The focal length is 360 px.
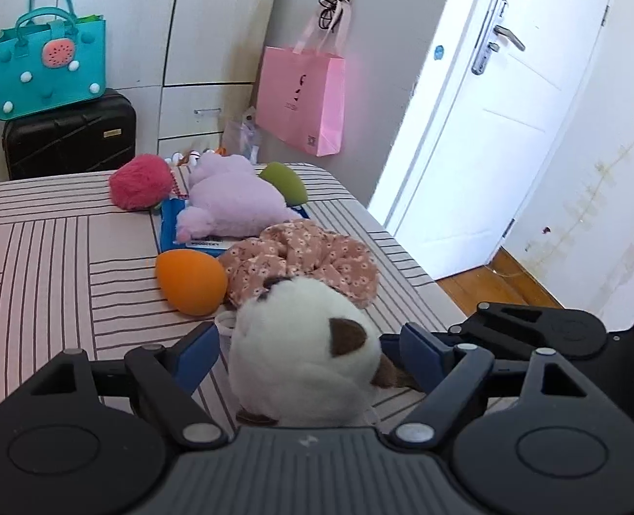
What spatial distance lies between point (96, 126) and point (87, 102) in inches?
3.13

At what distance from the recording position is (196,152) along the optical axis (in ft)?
3.885

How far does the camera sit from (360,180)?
90.4cm

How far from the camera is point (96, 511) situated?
1.41 inches

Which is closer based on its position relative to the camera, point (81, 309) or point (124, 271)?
point (81, 309)

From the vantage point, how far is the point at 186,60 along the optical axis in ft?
3.110

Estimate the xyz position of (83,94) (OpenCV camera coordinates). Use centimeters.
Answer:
(-55.3, -38.3, 66.9)

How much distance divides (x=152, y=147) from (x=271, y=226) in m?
1.031

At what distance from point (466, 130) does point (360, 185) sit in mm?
337

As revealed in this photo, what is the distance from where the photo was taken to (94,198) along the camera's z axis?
27.8 cm

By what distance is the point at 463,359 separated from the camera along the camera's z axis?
10.0cm

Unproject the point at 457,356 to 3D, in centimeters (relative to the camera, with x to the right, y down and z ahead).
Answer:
(4.5, 3.2, 10.7)

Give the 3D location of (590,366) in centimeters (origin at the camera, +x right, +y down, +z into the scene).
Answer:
(14.3, 5.8, 14.3)

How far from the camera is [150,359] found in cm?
9.3

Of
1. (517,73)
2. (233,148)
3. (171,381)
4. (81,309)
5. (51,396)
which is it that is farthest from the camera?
(233,148)

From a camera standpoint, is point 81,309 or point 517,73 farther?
point 517,73

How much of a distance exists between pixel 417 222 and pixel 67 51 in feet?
3.428

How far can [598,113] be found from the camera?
1.059 metres

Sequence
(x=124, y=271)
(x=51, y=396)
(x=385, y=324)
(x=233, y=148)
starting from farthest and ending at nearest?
(x=233, y=148) > (x=385, y=324) > (x=124, y=271) > (x=51, y=396)

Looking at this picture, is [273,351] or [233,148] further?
[233,148]

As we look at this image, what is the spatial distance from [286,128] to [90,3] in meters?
0.675

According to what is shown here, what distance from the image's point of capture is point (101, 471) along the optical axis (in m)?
0.044

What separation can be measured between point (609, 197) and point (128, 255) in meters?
1.612
